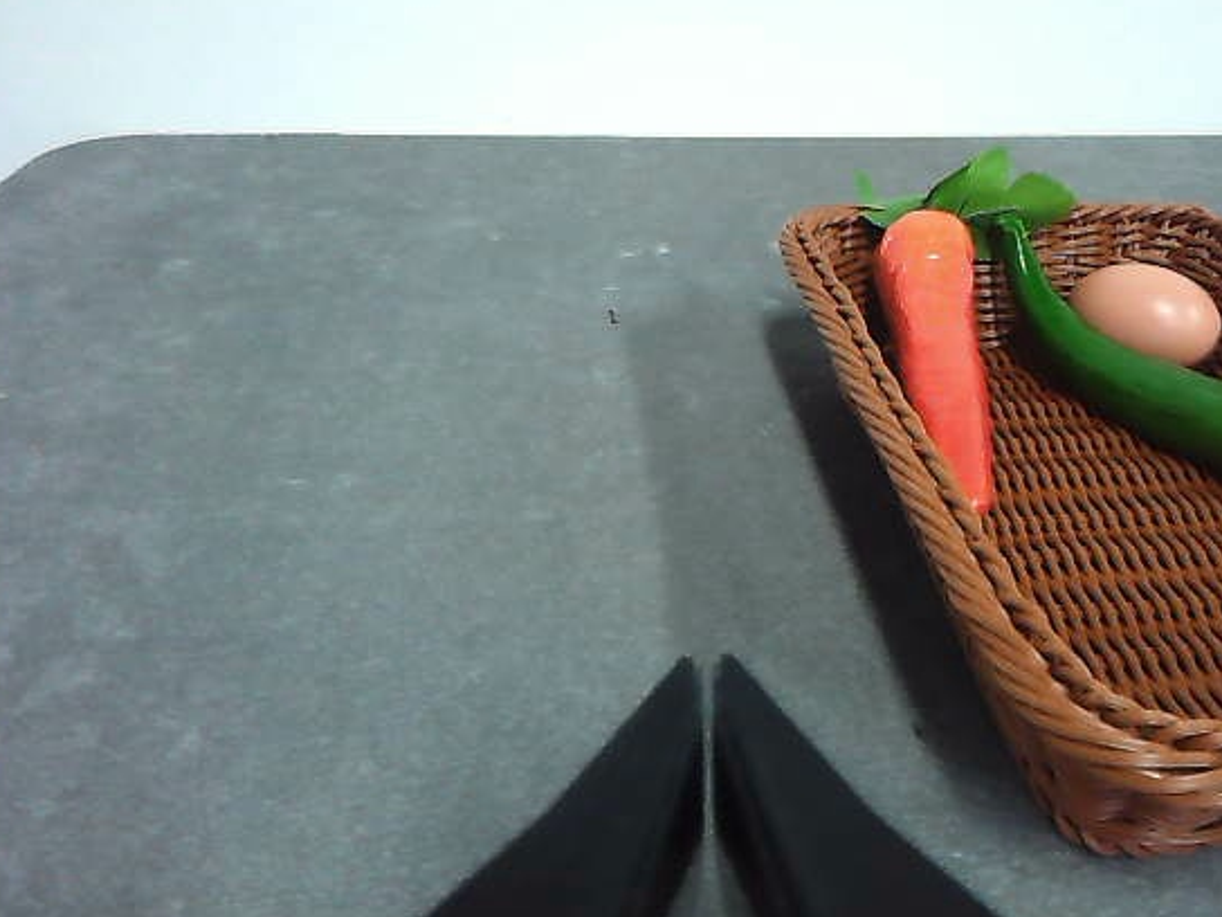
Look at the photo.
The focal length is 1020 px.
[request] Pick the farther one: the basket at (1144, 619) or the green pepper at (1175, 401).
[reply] The green pepper.
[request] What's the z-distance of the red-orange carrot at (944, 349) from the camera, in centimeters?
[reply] 36.0 centimeters.
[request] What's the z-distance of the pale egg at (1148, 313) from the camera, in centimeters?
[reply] 40.1 centimeters.
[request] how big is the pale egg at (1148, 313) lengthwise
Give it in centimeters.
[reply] 5.7 centimeters.
